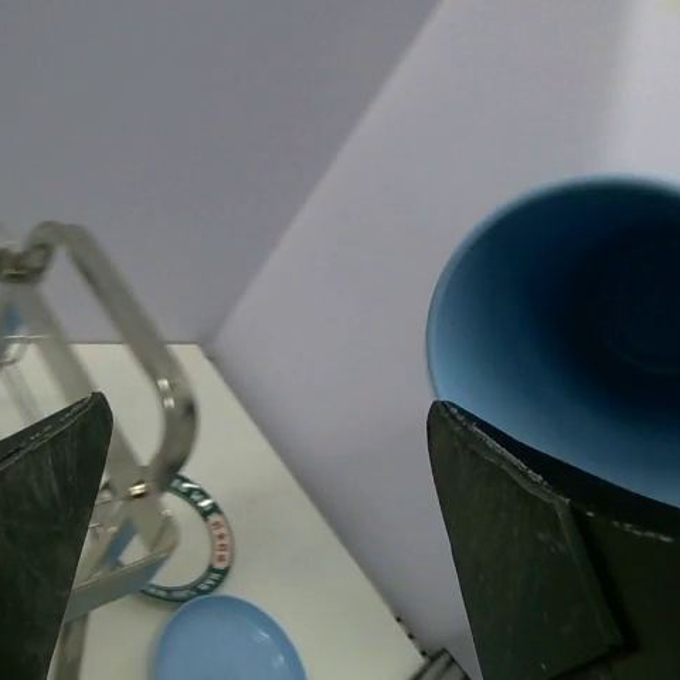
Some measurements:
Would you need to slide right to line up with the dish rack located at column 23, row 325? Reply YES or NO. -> NO
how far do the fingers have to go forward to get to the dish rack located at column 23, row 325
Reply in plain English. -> Moving straight along its axis, the tool tip reaches the level of the dish rack located at column 23, row 325 after 17.4 centimeters.
